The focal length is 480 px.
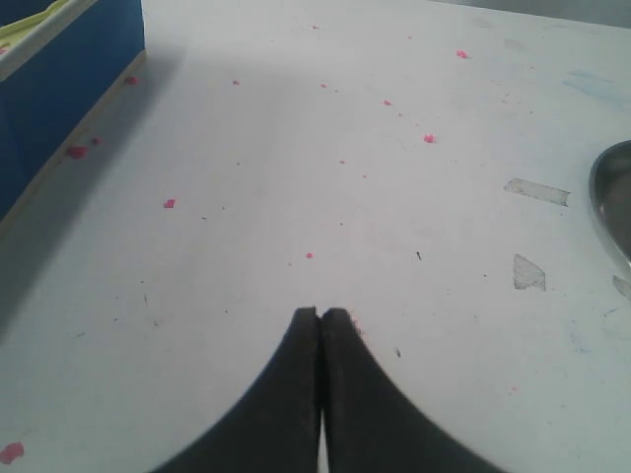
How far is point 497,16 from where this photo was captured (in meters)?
0.637

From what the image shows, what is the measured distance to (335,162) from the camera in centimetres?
37.3

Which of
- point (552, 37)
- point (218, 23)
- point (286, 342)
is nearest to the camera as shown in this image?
point (286, 342)

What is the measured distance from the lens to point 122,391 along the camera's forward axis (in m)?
0.228

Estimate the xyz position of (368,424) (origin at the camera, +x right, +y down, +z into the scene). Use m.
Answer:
(0.008, 0.030, 0.070)

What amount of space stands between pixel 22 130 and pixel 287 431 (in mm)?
279

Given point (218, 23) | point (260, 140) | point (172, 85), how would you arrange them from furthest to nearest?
point (218, 23) > point (172, 85) > point (260, 140)

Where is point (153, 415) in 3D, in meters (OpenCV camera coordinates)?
(-0.073, 0.091, 0.222)

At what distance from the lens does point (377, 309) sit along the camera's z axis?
279 millimetres

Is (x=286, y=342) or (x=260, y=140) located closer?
(x=286, y=342)

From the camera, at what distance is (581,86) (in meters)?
0.528

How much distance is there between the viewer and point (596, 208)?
358 millimetres

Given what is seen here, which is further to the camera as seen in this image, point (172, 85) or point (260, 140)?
point (172, 85)

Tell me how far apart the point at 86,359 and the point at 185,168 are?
0.148m

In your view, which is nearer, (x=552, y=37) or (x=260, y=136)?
(x=260, y=136)

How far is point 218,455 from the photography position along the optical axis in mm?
62

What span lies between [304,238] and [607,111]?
376 millimetres

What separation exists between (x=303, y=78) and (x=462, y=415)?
0.322 meters

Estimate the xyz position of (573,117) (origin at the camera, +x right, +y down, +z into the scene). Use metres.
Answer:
(0.252, -0.094, 0.476)

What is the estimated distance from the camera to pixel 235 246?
11.74 inches

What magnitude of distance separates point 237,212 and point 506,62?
1.260 ft

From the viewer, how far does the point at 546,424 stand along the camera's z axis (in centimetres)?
24.6
